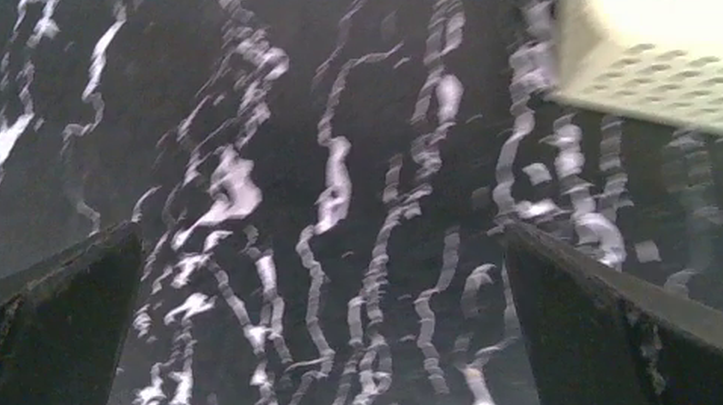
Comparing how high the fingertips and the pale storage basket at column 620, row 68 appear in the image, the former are lower.
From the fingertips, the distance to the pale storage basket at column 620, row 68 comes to 8.3 inches.
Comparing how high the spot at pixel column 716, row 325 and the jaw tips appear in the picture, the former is lower.
